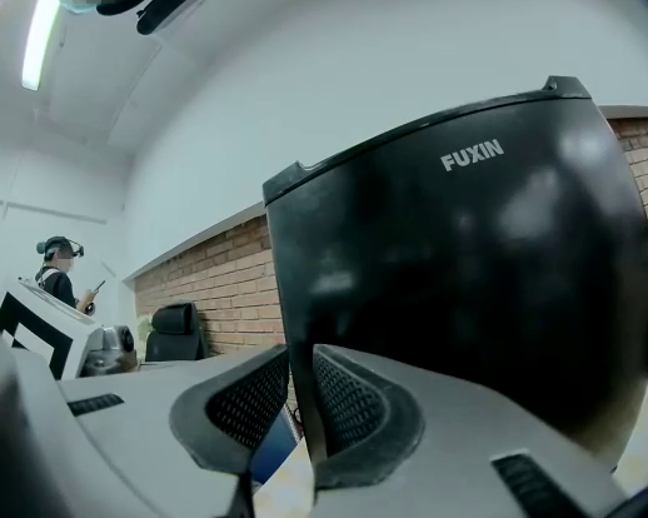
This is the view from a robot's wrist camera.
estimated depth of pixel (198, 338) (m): 0.77
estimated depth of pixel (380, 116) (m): 0.49
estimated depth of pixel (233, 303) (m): 0.84
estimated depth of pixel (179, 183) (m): 0.92
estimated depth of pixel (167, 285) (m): 1.14
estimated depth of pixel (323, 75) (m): 0.57
